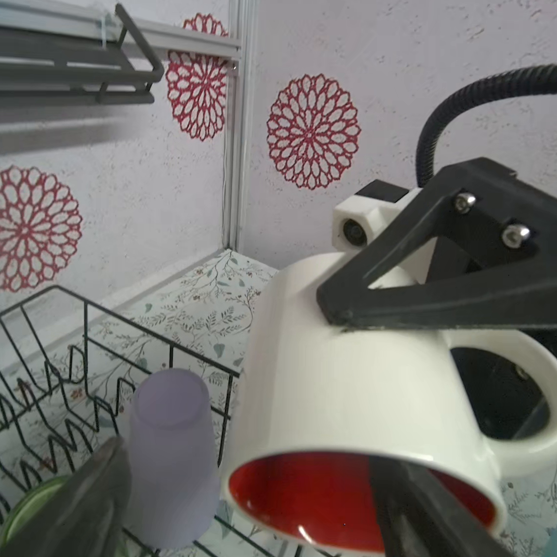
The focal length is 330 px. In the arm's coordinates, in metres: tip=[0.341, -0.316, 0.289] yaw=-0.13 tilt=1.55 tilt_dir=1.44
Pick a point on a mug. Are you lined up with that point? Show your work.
Mug: pixel (343, 396)
Spot straight below the gripper: (251, 456)
Gap right in the image ≈ 0.023 m
Gap up in the image ≈ 0.003 m
Image right, in the arm's axes = (cos(yaw), sin(yaw)) = (cos(-0.13), sin(-0.13)) = (0.992, -0.130)
Image up, in the arm's axes = (-sin(yaw), cos(yaw)) = (0.130, 0.992)
Move = gap right · image right + gap up · image up = 0.023 · (0.992, -0.130) + 0.003 · (0.130, 0.992) = (0.023, 0.000) m
New position = tip + move = (0.341, -0.316) + (0.023, 0.000) = (0.364, -0.316) m
Length of the move = √(0.023² + 0.000²) = 0.023 m
Lined up (within 0.02 m)? 0.023 ≥ 0.02, so no
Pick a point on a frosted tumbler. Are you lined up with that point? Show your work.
Frosted tumbler: pixel (175, 482)
Spot straight below the gripper: (251, 456)
Gap right in the image ≈ -0.048 m
Gap up in the image ≈ 0.097 m (as if seen from straight overhead; perspective puts the point's pixel below the landing spot)
Image right, in the arm's axes = (cos(yaw), sin(yaw)) = (cos(-0.13), sin(-0.13)) = (0.992, -0.130)
Image up, in the arm's axes = (-sin(yaw), cos(yaw)) = (0.130, 0.992)
Move = gap right · image right + gap up · image up = -0.048 · (0.992, -0.130) + 0.097 · (0.130, 0.992) = (-0.035, 0.102) m
New position = tip + move = (0.341, -0.316) + (-0.035, 0.102) = (0.306, -0.214) m
Length of the move = √((-0.035)² + 0.102²) = 0.108 m
Lined up (within 0.02 m)? 0.108 ≥ 0.02, so no
